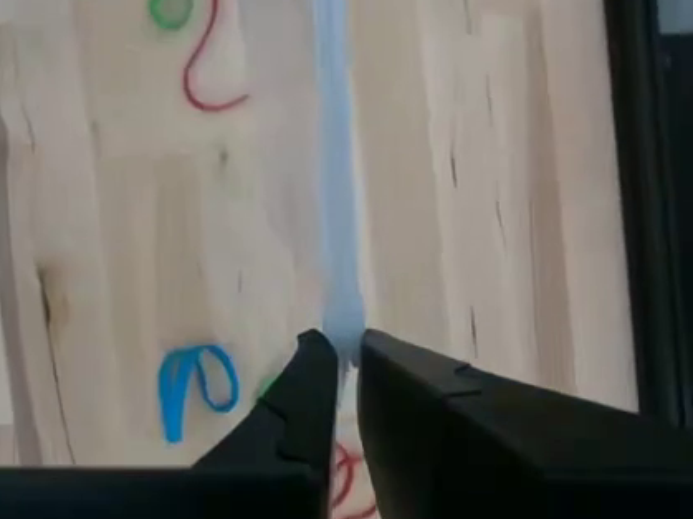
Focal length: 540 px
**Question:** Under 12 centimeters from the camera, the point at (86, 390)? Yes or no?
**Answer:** No

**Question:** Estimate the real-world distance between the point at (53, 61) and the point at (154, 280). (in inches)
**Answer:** About 4.1 inches

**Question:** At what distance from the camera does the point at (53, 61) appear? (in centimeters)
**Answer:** About 21.5 centimeters

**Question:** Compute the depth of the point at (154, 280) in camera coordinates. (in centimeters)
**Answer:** About 23.3 centimeters

